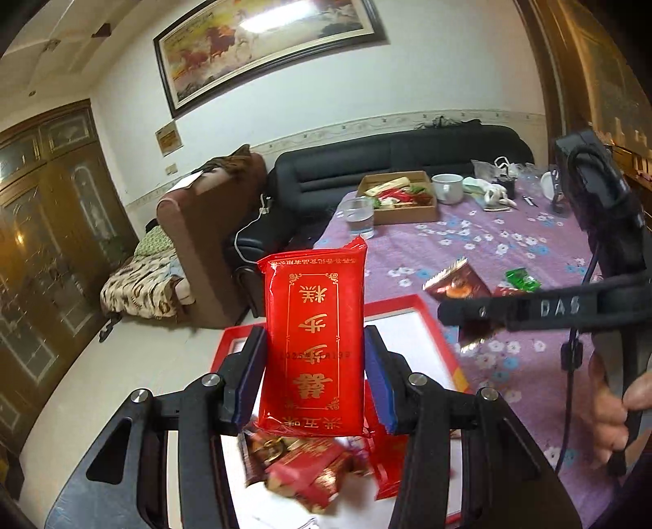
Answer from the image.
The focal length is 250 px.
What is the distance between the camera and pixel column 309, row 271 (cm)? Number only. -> 12.5
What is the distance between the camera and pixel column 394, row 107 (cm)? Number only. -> 143.6
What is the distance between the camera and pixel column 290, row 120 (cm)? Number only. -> 165.9
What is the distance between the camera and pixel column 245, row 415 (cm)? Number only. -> 7.2
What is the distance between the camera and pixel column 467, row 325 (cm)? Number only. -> 13.7
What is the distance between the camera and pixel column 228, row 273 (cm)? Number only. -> 143.6
